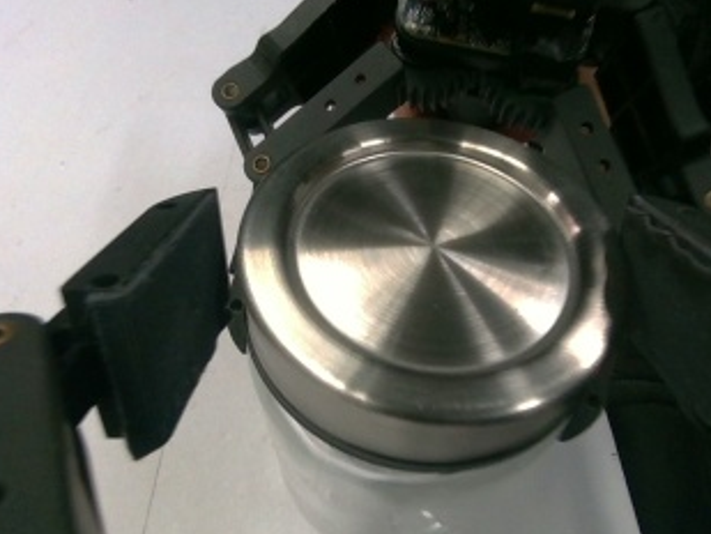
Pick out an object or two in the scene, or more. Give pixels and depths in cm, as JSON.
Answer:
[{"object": "lid", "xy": [431, 268], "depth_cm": 8.7}]

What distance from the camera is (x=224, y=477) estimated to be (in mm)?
209

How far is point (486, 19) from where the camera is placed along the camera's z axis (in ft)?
0.385

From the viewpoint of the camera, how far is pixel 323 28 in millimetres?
132

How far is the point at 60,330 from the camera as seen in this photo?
0.071m

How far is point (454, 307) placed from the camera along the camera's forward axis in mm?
83

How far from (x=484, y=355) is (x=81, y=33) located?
1.421 ft

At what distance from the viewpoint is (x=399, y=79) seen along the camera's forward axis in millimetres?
129

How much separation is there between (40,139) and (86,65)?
3.17 inches

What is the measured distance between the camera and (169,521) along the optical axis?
0.652ft

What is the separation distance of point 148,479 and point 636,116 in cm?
21.7

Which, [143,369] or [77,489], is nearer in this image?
[77,489]

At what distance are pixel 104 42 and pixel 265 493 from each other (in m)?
0.353

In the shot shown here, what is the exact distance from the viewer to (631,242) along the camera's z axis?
88mm

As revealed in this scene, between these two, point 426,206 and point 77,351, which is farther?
point 426,206

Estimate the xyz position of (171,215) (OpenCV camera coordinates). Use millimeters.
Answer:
(-32, -9, 90)

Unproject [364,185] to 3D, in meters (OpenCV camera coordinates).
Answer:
(0.002, -0.016, 0.098)

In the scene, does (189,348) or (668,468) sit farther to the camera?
(668,468)
